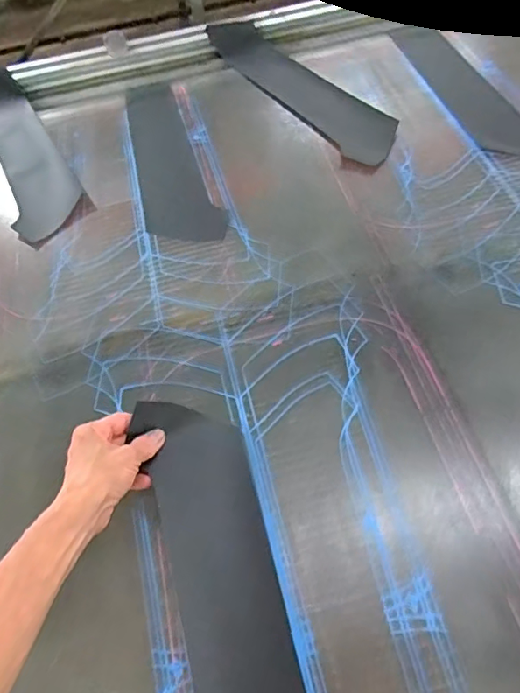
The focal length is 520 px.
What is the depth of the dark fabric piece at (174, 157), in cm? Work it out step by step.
Edges: (161, 85), (189, 241)
Real size ≈ 25.3 cm
Apparent size = sqrt((189 - 161)^2 + (241 - 85)^2) = 158 px
Depth = focal length * real size / apparent size = 520 * 25.3 / 158 = 83.3 cm
